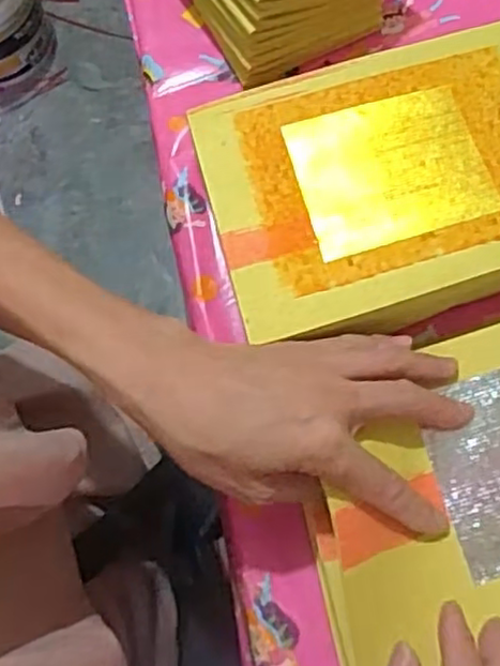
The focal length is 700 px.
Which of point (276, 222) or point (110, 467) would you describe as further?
point (110, 467)

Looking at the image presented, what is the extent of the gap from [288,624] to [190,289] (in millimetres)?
192

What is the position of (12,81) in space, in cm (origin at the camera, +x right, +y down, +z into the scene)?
(-47.5, -50.3, 135.2)

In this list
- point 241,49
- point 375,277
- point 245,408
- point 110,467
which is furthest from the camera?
point 110,467

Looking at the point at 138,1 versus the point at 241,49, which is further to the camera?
the point at 138,1

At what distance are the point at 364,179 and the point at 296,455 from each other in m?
0.159

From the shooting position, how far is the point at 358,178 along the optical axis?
398mm

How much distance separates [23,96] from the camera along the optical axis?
135.1cm

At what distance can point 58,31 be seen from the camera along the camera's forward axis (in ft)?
4.545

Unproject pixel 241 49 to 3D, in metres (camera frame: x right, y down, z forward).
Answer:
(-0.006, -0.191, 0.446)

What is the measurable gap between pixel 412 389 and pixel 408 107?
167 millimetres

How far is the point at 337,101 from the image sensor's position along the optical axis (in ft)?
1.344

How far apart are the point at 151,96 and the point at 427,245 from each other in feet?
0.776

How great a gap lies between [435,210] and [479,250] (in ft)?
0.107

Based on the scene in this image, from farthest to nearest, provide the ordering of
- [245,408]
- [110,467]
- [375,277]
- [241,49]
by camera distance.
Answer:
[110,467]
[241,49]
[375,277]
[245,408]

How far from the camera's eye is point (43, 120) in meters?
1.343

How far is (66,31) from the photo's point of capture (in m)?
1.384

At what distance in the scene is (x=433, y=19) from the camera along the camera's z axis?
484mm

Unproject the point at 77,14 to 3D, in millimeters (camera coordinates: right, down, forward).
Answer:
(-364, -666, 1379)

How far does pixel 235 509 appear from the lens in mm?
425

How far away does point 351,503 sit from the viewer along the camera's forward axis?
363mm

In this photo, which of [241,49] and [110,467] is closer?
[241,49]

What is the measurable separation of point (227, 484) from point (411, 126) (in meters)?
0.223
